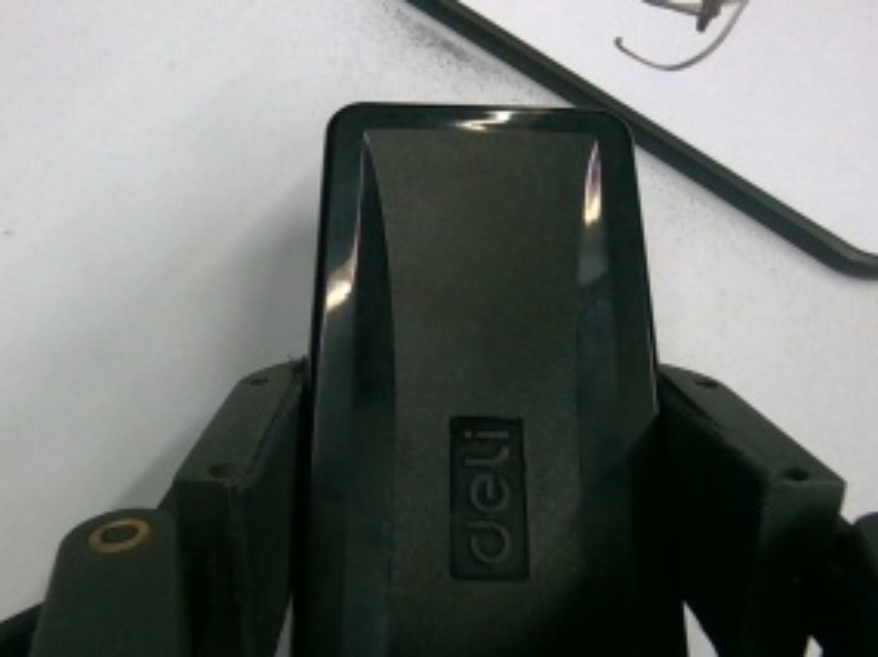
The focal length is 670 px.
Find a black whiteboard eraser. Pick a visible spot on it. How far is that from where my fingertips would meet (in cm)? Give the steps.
Where the fingertips would meet: pixel (473, 415), depth ≈ 11.4 cm
Black whiteboard eraser: pixel (479, 417), depth ≈ 8.0 cm
Forward = object depth - fingertip depth = 8.0 - 11.4 = -3.4 cm
Right of the fingertips ≈ -0.2 cm
Down from the fingertips ≈ -0.2 cm
Straight-line distance = √(forward² + right² + down²) = √((-3.4)² + (-0.2)² + (-0.2)²) = 3.4 cm
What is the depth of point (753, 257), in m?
0.147
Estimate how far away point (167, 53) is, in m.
0.154
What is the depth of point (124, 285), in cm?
13.5
